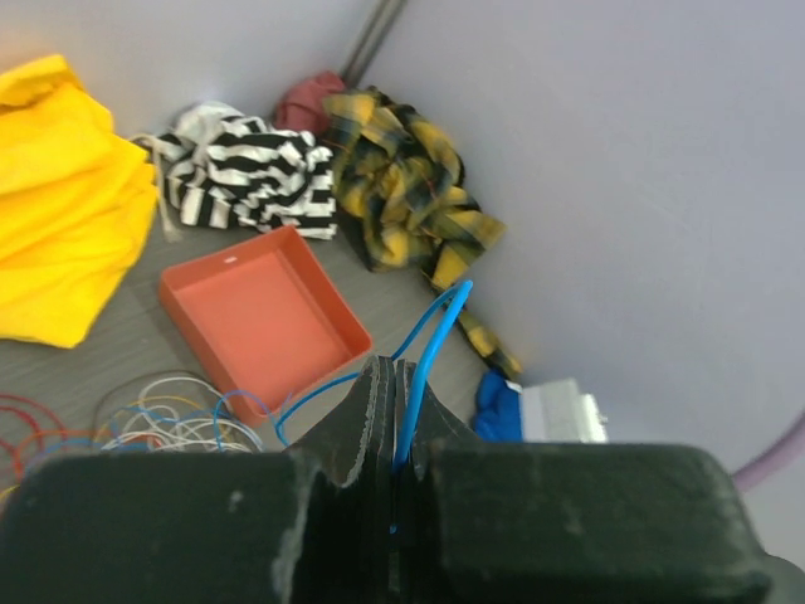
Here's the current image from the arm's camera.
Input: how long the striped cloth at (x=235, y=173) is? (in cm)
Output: 23.7
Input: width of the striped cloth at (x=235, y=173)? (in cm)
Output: 14.5
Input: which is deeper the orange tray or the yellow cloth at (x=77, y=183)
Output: orange tray
